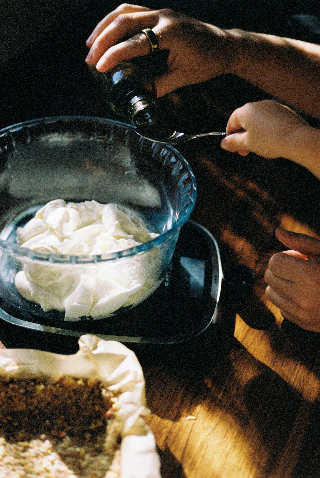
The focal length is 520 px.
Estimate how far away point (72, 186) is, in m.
0.677
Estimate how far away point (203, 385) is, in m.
0.513
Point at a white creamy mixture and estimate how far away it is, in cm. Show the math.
Position in the image: (87, 241)
Endpoints: (18, 243), (159, 266)
Apparent span = √((159 − 18)² + (266 − 243)²) = 143 px
Real span ≈ 14.8 cm
Depth = focal length × real span / apparent span = 520 × 14.8 / 143 = 53.8 cm
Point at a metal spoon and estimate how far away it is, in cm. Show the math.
Position in the image: (171, 137)
Endpoints: (135, 131), (227, 135)
Apparent span = √((227 − 135)² + (135 − 131)²) = 92 px
Real span ≈ 10.4 cm
Depth = focal length × real span / apparent span = 520 × 10.4 / 92 = 58.8 cm
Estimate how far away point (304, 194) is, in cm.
73.3
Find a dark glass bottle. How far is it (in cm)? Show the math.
Position in the image: (130, 92)
Endpoints: (112, 69), (154, 124)
Apparent span = √((154 − 112)² + (124 − 69)²) = 69 px
Real span ≈ 8.0 cm
Depth = focal length × real span / apparent span = 520 × 8.0 / 69 = 60.3 cm
